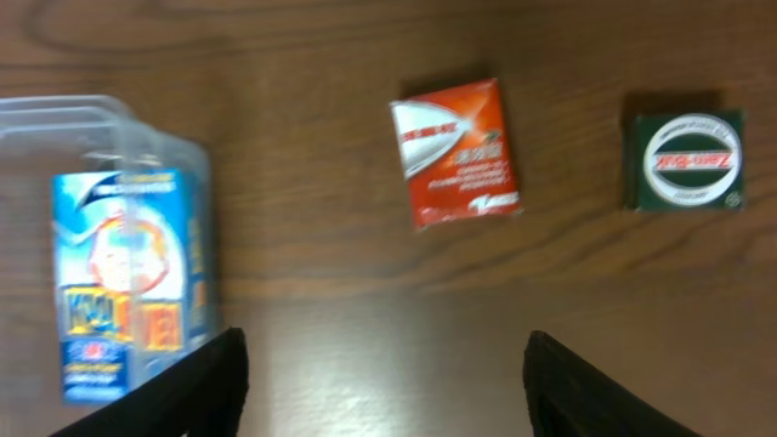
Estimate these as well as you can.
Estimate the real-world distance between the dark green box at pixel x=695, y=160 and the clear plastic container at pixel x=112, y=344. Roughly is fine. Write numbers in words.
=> Forty-one centimetres.
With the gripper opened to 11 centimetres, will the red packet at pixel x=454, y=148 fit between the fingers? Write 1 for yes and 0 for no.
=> 1
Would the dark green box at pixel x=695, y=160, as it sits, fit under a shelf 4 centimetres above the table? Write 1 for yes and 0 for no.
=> 1
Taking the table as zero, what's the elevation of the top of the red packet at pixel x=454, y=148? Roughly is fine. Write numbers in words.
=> Four centimetres.
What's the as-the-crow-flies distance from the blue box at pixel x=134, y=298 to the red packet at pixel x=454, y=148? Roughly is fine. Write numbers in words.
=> Twenty-five centimetres.
